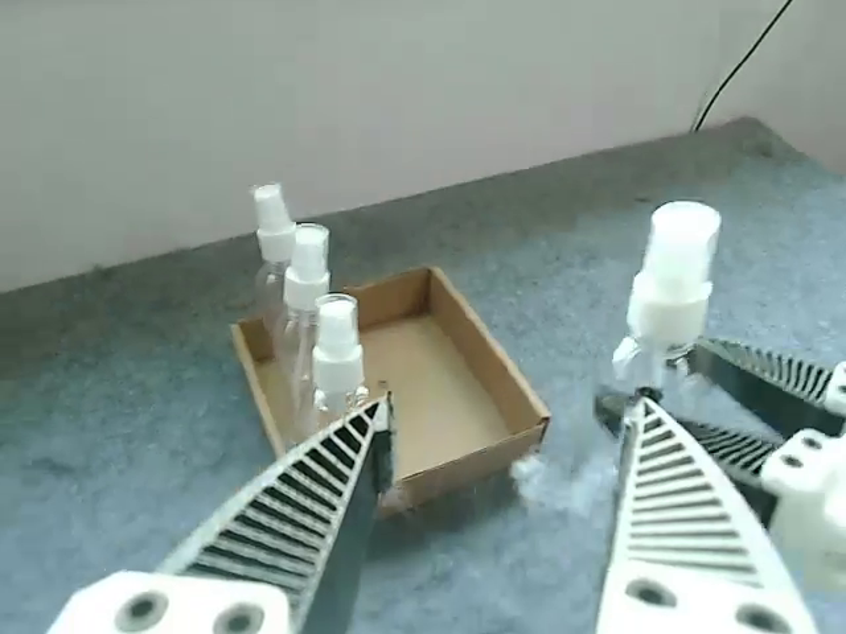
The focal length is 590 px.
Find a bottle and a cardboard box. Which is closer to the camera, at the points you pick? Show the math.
Bottle: at (274, 234), depth ≈ 32.7 cm
Cardboard box: at (471, 415), depth ≈ 39.6 cm
Compare the depths: 32.7 < 39.6
Closer to the camera: bottle
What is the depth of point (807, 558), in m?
0.15
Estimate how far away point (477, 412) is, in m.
0.40
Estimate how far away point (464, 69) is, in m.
0.53
